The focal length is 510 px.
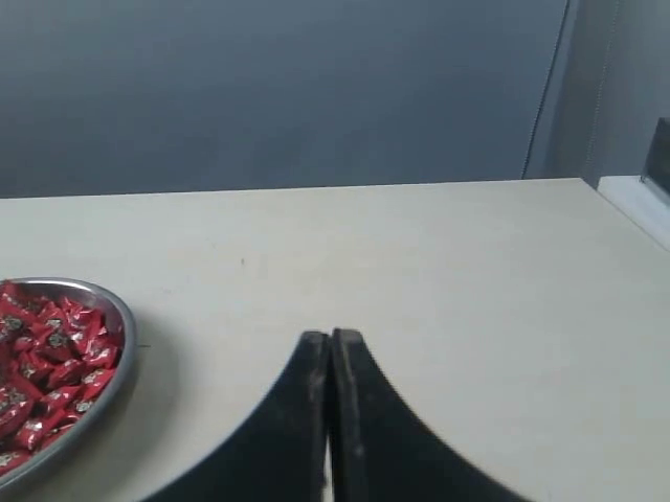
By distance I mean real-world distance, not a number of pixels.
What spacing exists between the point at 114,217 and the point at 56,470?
36.2cm

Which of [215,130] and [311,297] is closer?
[311,297]

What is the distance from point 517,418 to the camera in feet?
1.173

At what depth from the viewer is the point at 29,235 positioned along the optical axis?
0.594 m

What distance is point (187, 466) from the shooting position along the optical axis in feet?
1.084

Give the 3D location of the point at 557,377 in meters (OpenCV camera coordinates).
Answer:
(0.168, 0.112, 0.390)

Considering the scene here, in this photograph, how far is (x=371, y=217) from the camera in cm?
61.7

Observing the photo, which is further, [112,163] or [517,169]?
[517,169]

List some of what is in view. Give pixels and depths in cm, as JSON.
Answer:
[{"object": "bowl", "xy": [113, 382], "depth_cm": 34.3}]

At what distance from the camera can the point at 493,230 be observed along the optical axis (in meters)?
0.582

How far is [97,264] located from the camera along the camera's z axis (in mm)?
539

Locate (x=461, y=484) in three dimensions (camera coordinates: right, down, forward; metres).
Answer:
(0.015, 0.030, 0.061)

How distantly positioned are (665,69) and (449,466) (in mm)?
754

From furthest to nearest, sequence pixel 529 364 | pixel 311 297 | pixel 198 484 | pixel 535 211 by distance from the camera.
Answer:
pixel 535 211 → pixel 311 297 → pixel 529 364 → pixel 198 484

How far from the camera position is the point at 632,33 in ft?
2.322

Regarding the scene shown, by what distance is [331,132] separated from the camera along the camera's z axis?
0.768 metres

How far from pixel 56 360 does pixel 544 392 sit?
1.183 ft

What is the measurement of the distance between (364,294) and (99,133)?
47.3cm
